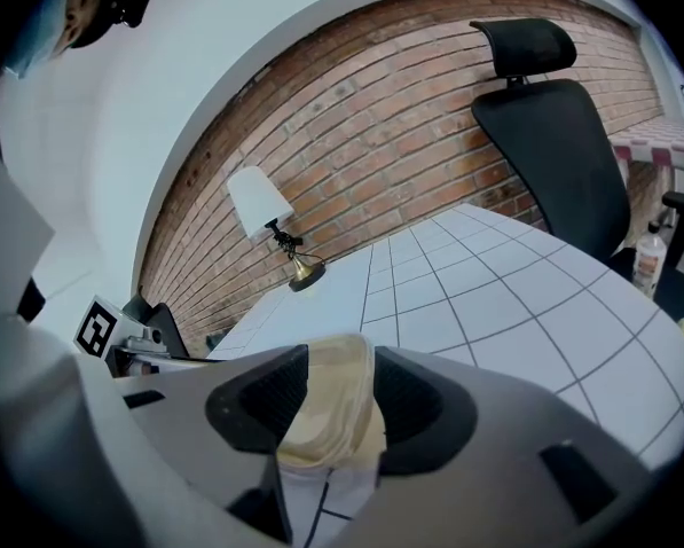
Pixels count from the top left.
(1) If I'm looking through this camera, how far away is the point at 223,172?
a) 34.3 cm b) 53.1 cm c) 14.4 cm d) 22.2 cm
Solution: b)
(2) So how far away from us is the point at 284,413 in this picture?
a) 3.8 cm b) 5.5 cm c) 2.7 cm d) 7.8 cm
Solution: d)
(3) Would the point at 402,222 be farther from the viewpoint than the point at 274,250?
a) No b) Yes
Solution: a)
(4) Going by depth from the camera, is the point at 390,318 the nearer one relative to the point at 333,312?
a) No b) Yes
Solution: b)
